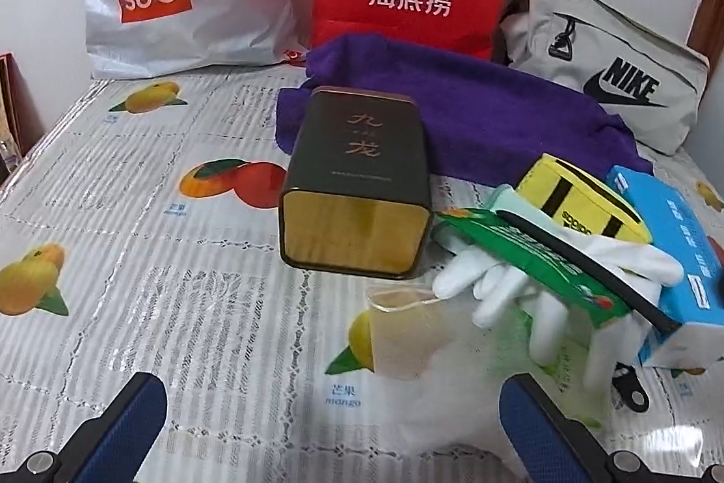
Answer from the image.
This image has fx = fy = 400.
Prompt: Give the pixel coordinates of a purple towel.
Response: (471, 103)

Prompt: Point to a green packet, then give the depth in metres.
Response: (523, 253), 0.182 meters

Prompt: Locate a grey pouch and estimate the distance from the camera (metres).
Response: (608, 71), 0.381 meters

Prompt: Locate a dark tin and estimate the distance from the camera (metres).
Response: (361, 181), 0.198 meters

